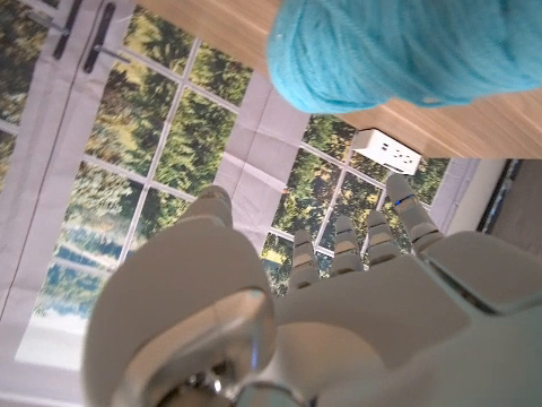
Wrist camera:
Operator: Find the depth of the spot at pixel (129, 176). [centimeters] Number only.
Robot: 53.0
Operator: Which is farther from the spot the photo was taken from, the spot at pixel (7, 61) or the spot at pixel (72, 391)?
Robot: spot at pixel (72, 391)
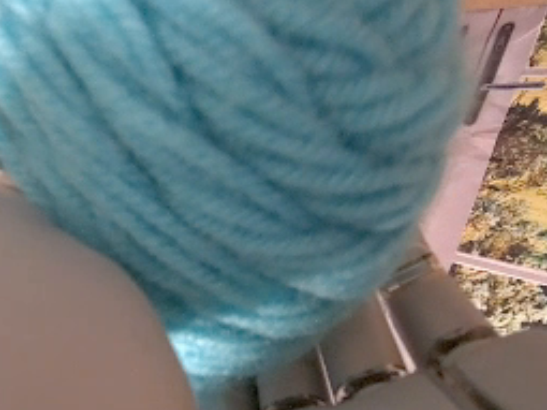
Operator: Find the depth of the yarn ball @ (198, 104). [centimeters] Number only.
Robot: 7.0
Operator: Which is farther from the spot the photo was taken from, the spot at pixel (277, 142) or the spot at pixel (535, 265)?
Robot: spot at pixel (535, 265)
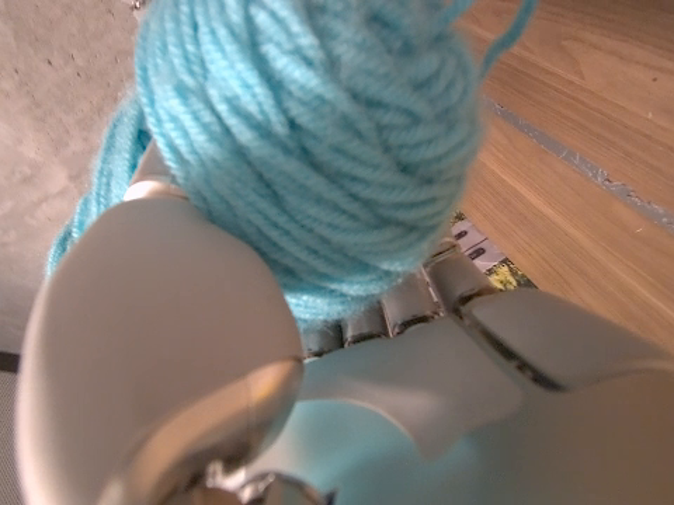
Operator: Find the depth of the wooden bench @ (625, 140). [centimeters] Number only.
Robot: 30.9
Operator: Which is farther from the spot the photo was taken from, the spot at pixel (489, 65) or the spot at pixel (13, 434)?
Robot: spot at pixel (13, 434)
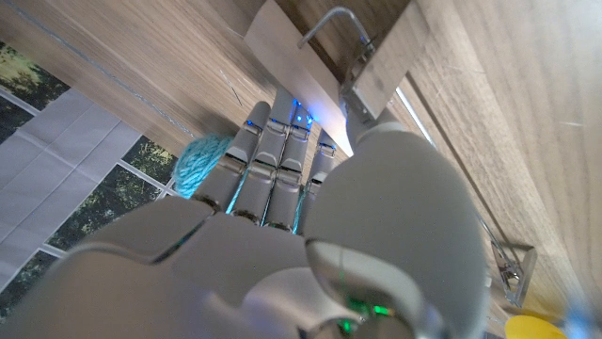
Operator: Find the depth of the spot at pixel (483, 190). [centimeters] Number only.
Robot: 12.6
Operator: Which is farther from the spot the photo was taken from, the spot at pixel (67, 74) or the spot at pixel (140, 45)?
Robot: spot at pixel (67, 74)
